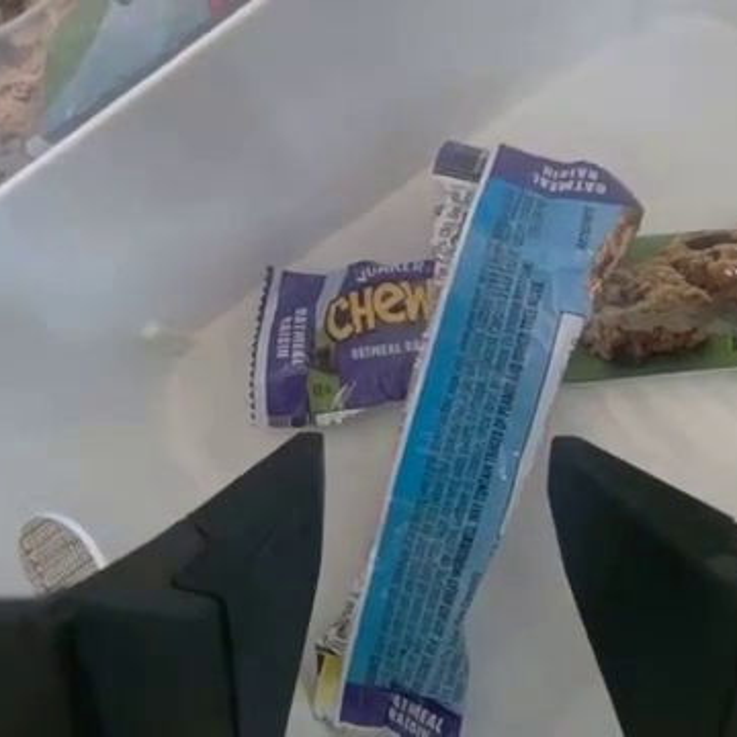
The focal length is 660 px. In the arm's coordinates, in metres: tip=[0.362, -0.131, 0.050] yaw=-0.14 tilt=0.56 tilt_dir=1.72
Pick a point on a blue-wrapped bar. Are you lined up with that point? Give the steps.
Blue-wrapped bar: at (467, 389)
Going straight down, the gripper lands at: (445, 483)
Gap right in the image ~ 0.005 m
Gap up in the image ~ 0.018 m
Image right, in the arm's axes = (cos(yaw), sin(yaw)) = (cos(-0.14), sin(-0.14)) = (0.990, -0.140)
Image up, in the arm's axes = (-sin(yaw), cos(yaw)) = (0.140, 0.990)
Move = gap right * image right + gap up * image up = 0.005 * (0.990, -0.140) + 0.018 * (0.140, 0.990) = (0.007, 0.017) m
Goal = tip + move = (0.362, -0.131) + (0.007, 0.017) = (0.369, -0.114) m
Length of the move = sqrt(0.007**2 + 0.017**2) = 0.018 m
Lined up (within 0.02 m)? 0.018 < 0.02, so yes
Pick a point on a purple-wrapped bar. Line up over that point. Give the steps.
Purple-wrapped bar: at (342, 336)
Going straight down, the gripper lands at: (445, 483)
Gap right in the image ~ -0.024 m
Gap up in the image ~ 0.034 m
Image right, in the arm's axes = (cos(yaw), sin(yaw)) = (cos(-0.14), sin(-0.14)) = (0.990, -0.140)
Image up, in the arm's axes = (-sin(yaw), cos(yaw)) = (0.140, 0.990)
Move = gap right * image right + gap up * image up = -0.024 * (0.990, -0.140) + 0.034 * (0.140, 0.990) = (-0.019, 0.037) m
Goal = tip + move = (0.362, -0.131) + (-0.019, 0.037) = (0.343, -0.094) m
Length of the move = sqrt((-0.019)**2 + 0.037**2) = 0.042 m
Already lined up (within 0.02 m)? 0.042 >= 0.02, so no
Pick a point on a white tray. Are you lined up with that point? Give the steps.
White tray: at (27, 287)
Going straight down, the gripper lands at: (445, 483)
Gap right in the image ~ -0.072 m
Gap up in the image ~ 0.034 m
Image right, in the arm's axes = (cos(yaw), sin(yaw)) = (cos(-0.14), sin(-0.14)) = (0.990, -0.140)
Image up, in the arm's axes = (-sin(yaw), cos(yaw)) = (0.140, 0.990)
Move = gap right * image right + gap up * image up = -0.072 * (0.990, -0.140) + 0.034 * (0.140, 0.990) = (-0.067, 0.044) m
Goal = tip + move = (0.362, -0.131) + (-0.067, 0.044) = (0.295, -0.087) m
Length of the move = sqrt((-0.067)**2 + 0.044**2) = 0.080 m
Lined up (within 0.02 m)? 0.080 >= 0.02, so no
